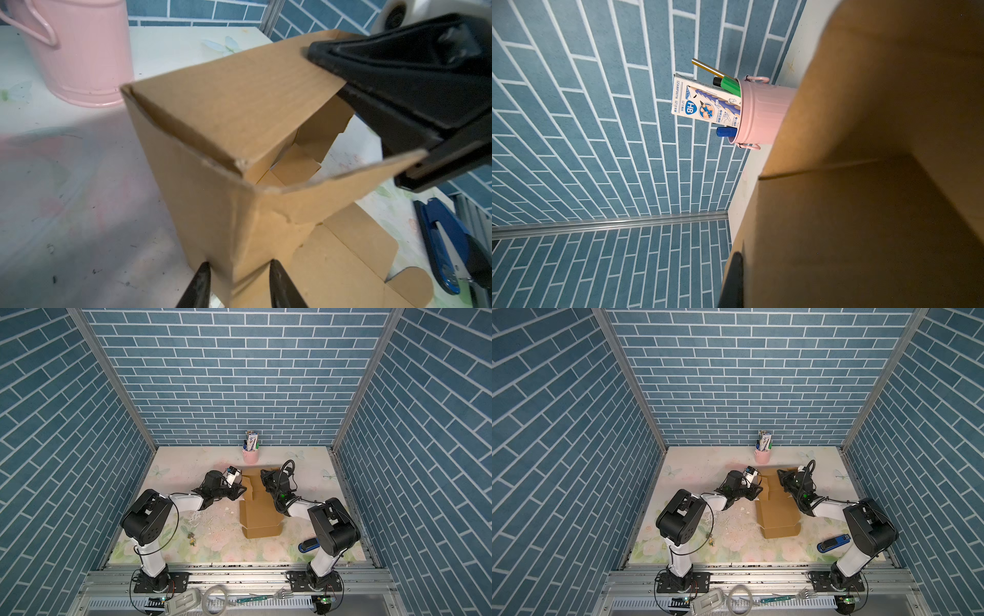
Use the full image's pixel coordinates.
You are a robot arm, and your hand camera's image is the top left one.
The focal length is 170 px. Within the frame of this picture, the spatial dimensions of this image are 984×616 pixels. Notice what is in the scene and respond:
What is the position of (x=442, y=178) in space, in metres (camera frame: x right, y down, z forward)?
(0.123, 0.005, 0.104)

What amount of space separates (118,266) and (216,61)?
16.5 cm

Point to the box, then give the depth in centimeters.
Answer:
(239, 120), 5.4 centimeters

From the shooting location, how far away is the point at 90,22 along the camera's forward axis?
152 mm

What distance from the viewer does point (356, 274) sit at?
0.219m

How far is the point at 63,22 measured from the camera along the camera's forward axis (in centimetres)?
14.3

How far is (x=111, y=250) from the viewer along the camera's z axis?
0.148 metres

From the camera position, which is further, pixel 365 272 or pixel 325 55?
pixel 365 272

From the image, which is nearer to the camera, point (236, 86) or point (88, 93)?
point (236, 86)

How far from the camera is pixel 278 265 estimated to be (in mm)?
88

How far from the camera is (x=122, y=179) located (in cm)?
18.0

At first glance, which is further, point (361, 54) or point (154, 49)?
point (154, 49)

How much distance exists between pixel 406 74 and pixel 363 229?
24.1cm

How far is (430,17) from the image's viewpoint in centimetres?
12.6

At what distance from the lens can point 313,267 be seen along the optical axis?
0.204 m

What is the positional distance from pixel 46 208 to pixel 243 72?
195 mm

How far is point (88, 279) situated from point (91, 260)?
0.48 inches

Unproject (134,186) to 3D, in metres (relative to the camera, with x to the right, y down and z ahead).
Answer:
(-0.110, 0.018, 0.180)
